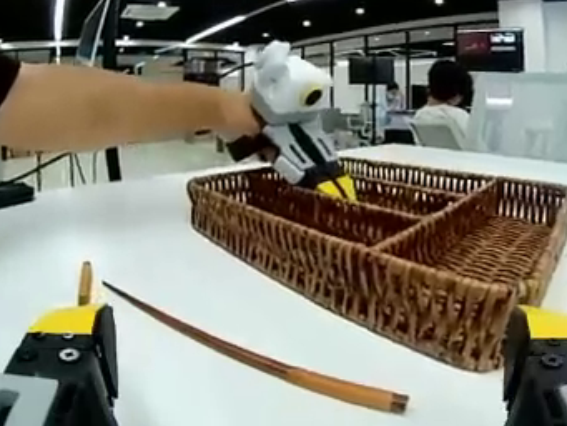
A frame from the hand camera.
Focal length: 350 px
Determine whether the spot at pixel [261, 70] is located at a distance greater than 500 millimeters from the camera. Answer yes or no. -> no
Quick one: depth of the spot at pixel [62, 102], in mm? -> Roughly 280 millimeters from the viewpoint.
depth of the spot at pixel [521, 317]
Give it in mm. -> Looks like 94 millimeters.
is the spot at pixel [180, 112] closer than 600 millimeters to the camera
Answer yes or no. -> yes
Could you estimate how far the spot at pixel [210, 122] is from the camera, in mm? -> That's 376 millimeters.
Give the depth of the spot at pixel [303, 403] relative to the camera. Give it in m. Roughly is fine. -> Roughly 0.16 meters from the viewpoint.
